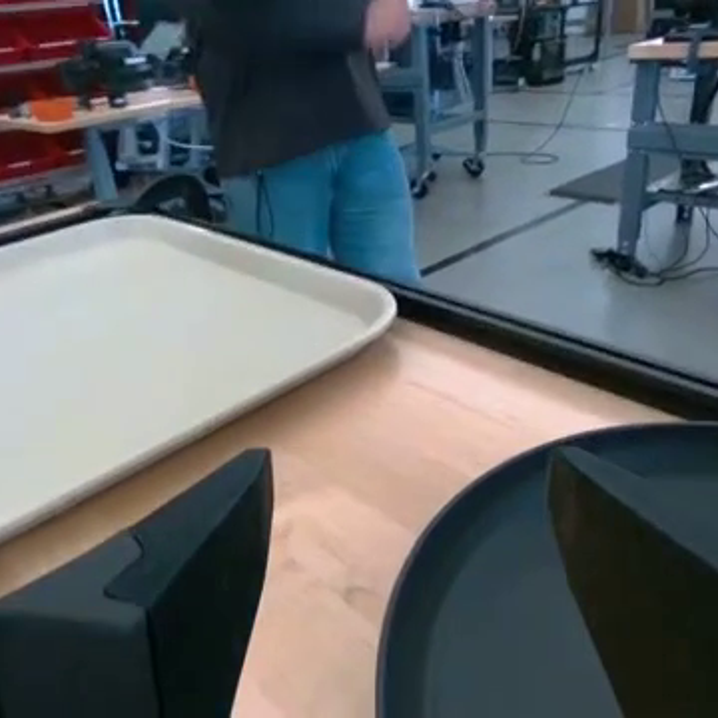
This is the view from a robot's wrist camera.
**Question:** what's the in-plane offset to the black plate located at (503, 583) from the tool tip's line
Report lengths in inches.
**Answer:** 1.8 in to the right / 4.1 in down

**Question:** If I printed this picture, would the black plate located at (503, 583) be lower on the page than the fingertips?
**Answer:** Yes

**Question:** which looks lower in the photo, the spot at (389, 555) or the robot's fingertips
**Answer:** The spot at (389, 555)

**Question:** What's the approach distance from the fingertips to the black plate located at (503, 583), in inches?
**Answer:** Approx. 3.8 in

